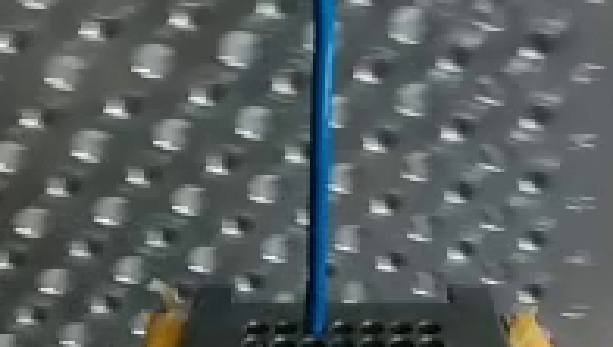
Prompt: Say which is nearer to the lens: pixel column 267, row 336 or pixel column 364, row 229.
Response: pixel column 267, row 336

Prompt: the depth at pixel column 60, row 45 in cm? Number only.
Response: 21.3

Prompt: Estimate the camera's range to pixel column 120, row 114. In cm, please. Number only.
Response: 22.5

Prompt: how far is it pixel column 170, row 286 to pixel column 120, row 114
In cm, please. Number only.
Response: 5.4

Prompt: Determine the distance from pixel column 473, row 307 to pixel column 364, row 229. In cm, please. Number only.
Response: 12.9

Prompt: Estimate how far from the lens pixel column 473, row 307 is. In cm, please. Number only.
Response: 12.1

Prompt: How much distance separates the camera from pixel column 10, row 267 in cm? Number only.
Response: 24.7

